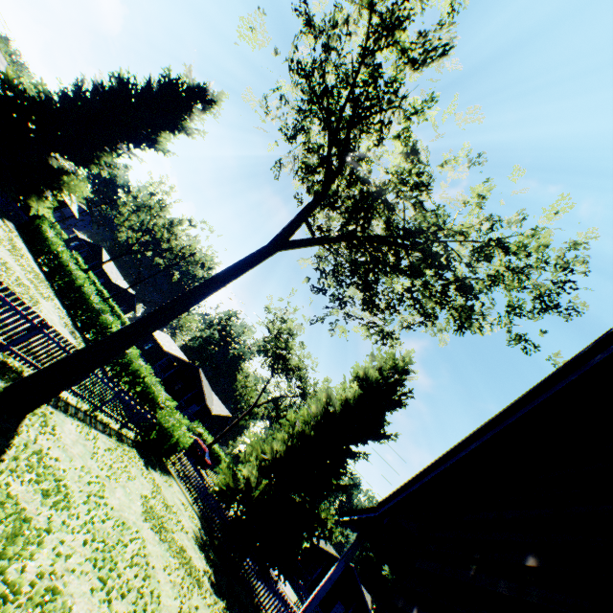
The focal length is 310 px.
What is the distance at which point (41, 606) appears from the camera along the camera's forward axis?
14.2 feet

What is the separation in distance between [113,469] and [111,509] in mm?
2309

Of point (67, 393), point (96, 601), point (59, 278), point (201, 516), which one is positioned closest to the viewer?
point (96, 601)

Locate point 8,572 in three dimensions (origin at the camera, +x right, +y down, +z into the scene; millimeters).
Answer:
(-4046, 3604, 4156)

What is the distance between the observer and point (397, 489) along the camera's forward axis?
15.8 ft

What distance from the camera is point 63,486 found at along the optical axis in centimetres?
686

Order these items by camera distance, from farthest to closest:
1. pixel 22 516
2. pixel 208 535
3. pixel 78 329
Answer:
1. pixel 78 329
2. pixel 208 535
3. pixel 22 516

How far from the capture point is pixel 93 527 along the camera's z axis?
6.83 meters

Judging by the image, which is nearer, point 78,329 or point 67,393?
point 67,393

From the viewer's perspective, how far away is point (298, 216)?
12.3 metres

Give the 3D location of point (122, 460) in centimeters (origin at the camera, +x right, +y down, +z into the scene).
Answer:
(-696, 580, 1157)

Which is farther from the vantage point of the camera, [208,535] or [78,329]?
[78,329]

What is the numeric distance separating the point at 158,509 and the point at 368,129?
1751cm

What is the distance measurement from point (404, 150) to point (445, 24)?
4259 mm

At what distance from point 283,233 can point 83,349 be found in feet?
23.5

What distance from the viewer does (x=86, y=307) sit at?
77.0ft

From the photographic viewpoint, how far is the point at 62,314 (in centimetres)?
1986

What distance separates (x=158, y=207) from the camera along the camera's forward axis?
170 feet

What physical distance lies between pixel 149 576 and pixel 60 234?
96.1 metres

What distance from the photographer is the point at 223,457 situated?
47.8 m

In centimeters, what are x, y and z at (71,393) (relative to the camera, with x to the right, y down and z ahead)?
(-818, 301, 1066)

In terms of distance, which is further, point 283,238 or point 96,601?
point 283,238

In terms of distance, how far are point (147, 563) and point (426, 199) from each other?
611 inches
